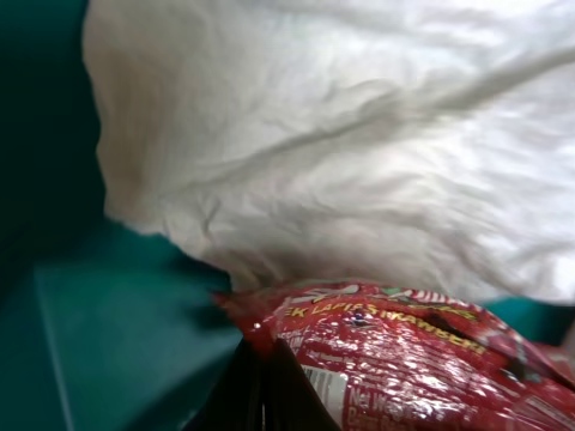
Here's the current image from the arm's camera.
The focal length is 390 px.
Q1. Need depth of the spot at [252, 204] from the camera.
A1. 10.1 centimeters

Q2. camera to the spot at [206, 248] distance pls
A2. 10.3 centimeters

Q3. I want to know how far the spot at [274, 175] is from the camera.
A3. 10.1 centimeters

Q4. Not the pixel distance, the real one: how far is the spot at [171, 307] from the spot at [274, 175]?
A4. 4.6 centimeters

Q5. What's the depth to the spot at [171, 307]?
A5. 10.6 centimeters

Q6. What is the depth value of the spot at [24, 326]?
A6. 9.5 centimeters

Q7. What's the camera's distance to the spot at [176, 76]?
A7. 8.8 centimeters

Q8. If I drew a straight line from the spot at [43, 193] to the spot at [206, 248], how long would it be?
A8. 4.1 centimeters

